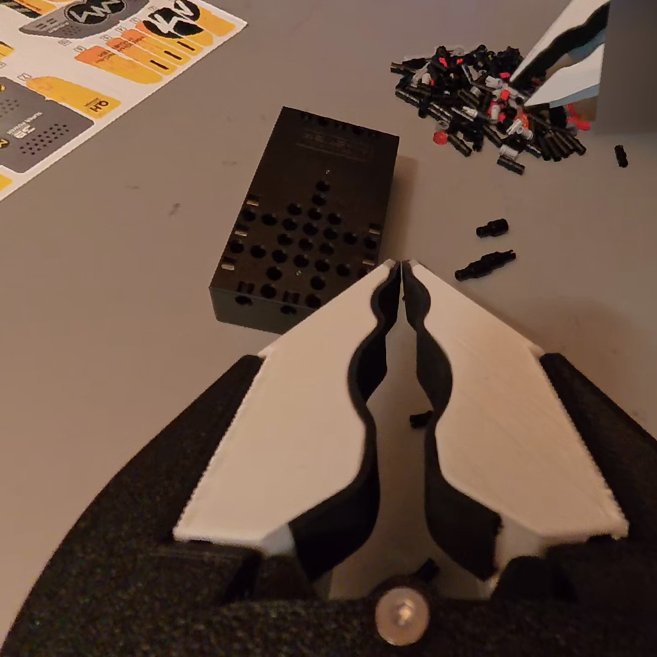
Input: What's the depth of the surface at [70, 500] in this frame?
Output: approx. 16.3 cm
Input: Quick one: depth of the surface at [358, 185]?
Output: approx. 20.4 cm
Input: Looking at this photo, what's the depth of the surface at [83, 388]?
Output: approx. 18.0 cm
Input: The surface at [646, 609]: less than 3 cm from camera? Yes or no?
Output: no
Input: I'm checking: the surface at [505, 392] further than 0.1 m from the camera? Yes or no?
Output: no
